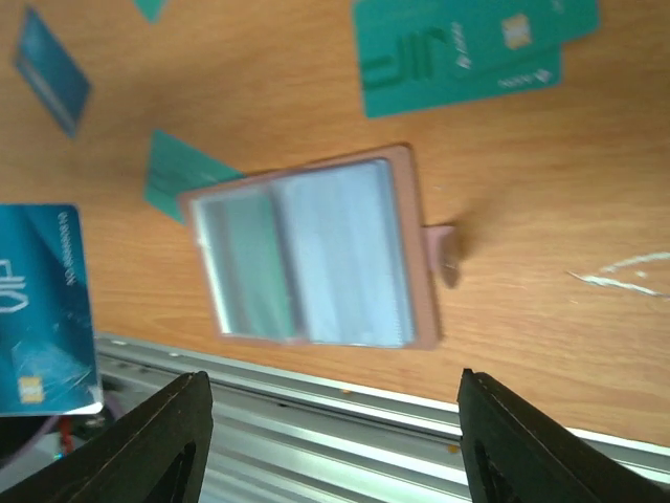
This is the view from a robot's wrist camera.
If I tell a helper to swap the teal card at (x=180, y=168) with the blue card at (x=49, y=376), in which direction would they carry the blue card at (x=49, y=376) across the image, right or left? right
Would a line sliding down from the top of the photo reach the teal card at (x=180, y=168) before the blue card at (x=49, y=376)? yes
When laying out callouts, which side of the teal card at (x=180, y=168), right or left, is nearer the gripper? right
If the teal card at (x=180, y=168) is ranked as less distant from the camera than the blue card at (x=49, y=376), is that ranking wrong or correct? wrong
Suppose the teal card at (x=180, y=168) and the blue card at (x=49, y=376) were aligned directly in front of the lens, one behind the other. Which would be hidden, the teal card at (x=180, y=168) or the blue card at (x=49, y=376)? the teal card
